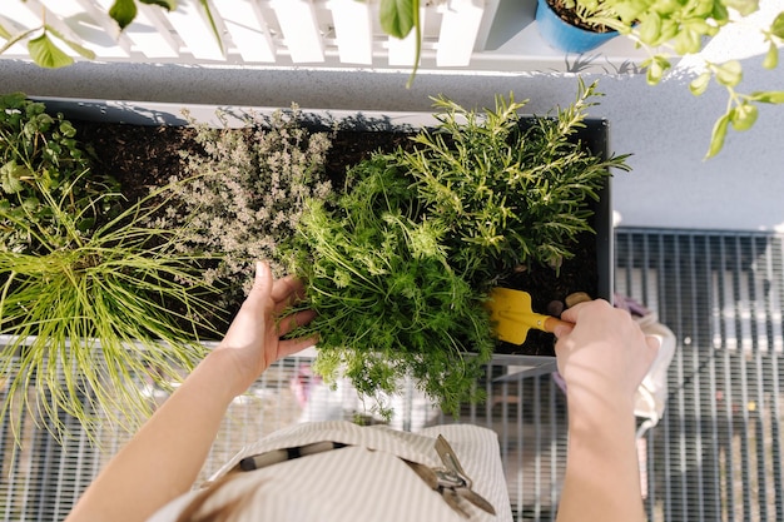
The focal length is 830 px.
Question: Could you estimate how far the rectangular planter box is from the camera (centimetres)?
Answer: 119.8 centimetres

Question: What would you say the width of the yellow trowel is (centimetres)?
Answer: 7.1 centimetres

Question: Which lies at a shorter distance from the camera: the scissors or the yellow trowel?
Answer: the scissors

